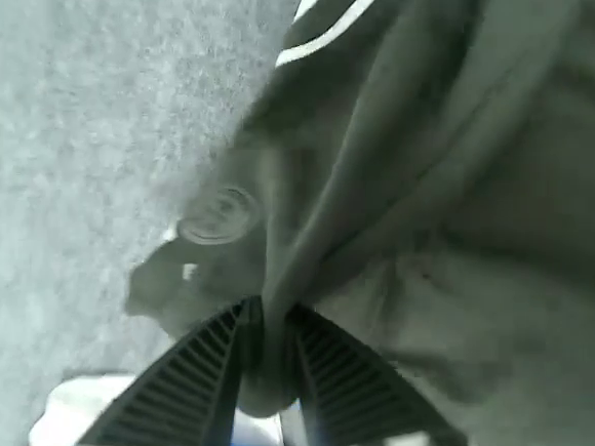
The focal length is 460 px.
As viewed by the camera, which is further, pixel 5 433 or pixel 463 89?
pixel 5 433

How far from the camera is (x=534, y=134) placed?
155mm

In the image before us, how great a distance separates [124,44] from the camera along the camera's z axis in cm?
22.1

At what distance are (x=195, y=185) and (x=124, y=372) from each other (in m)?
0.110

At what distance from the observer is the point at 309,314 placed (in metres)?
0.125

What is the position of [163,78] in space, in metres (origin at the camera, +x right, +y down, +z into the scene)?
(-0.061, -0.066, 0.215)

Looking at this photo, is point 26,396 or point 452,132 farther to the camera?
point 26,396

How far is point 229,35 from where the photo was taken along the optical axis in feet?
0.658

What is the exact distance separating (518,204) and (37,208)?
23.6 centimetres

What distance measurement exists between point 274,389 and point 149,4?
179 mm

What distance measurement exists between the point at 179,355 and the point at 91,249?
0.532 ft

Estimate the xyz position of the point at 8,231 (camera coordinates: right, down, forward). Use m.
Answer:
(-0.163, 0.005, 0.263)

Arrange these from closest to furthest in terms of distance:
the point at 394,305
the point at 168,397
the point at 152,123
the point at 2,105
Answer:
the point at 168,397, the point at 394,305, the point at 152,123, the point at 2,105

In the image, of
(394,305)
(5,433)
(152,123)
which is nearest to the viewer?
(394,305)

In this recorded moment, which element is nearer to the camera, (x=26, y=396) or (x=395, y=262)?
(x=395, y=262)

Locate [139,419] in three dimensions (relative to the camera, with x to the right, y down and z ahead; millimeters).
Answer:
(-29, 35, 83)

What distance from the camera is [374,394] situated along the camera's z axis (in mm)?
91

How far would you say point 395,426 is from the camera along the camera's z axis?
0.267ft

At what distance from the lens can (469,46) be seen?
0.503 ft

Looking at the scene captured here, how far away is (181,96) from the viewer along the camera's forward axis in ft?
0.698

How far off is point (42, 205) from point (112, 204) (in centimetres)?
4.7

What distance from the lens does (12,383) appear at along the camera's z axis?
277mm

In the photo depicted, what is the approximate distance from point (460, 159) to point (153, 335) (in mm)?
169
